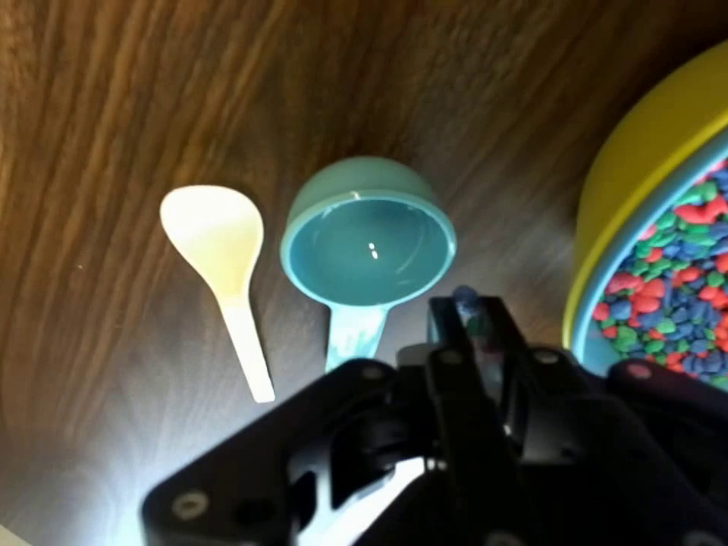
- How much distance separates the camera from the measuring spoon at (371, 251), in centimeters? Number only.
= 21.6
- Give the depth of the point at (588, 339) relative to the camera. (in centimeters) Number only.
= 20.8
- Please tell me the depth of the white spoon at (214, 243) as seen from the camera. (in centimeters) Number only.
= 22.0
- Which is the closer of the two, the point at (81, 220) or the yellow bowl at (619, 190)?
= yellow bowl at (619, 190)
